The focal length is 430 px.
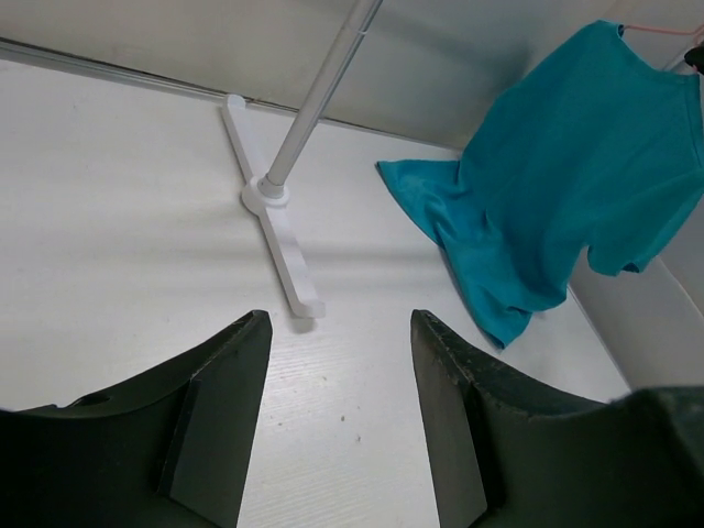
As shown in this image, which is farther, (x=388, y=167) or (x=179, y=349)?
(x=388, y=167)

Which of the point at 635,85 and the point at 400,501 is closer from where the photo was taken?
the point at 400,501

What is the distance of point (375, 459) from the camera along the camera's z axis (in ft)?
1.479

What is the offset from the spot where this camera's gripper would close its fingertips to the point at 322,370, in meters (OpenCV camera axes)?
(-0.030, 0.095, 0.329)

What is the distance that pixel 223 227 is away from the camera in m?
0.520

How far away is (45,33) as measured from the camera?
1.752 ft

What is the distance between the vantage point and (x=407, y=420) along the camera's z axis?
0.497 meters

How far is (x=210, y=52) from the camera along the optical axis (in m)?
0.623

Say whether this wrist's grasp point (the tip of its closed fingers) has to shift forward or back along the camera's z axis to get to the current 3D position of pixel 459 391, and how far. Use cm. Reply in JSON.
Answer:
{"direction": "back", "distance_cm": 6.7}

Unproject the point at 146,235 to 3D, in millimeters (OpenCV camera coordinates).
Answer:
(-226, -37, 464)

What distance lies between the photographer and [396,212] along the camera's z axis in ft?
2.307

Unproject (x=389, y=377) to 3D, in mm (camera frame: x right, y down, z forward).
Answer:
(42, 129, 518)

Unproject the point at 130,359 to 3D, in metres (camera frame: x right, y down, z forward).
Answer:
(-0.205, 0.081, 0.389)

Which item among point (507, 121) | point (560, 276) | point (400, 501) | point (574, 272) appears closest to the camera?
point (400, 501)

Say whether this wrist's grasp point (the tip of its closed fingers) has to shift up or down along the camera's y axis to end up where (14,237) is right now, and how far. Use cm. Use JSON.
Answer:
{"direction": "up", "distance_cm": 4.7}

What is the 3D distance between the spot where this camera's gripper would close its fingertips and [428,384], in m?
0.045

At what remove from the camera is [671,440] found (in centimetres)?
3.3

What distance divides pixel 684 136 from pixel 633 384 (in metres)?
0.467

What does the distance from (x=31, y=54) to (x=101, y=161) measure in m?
0.181

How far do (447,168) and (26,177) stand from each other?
2.196 feet

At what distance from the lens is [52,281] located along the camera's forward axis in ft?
1.290

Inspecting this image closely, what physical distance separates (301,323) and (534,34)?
2.310ft

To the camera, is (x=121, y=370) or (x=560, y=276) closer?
(x=121, y=370)

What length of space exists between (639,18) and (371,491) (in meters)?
0.927

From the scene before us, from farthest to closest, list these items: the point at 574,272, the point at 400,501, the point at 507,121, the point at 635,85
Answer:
the point at 574,272
the point at 507,121
the point at 635,85
the point at 400,501

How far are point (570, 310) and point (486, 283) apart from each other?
22.9 centimetres

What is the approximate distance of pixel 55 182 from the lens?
0.448 meters
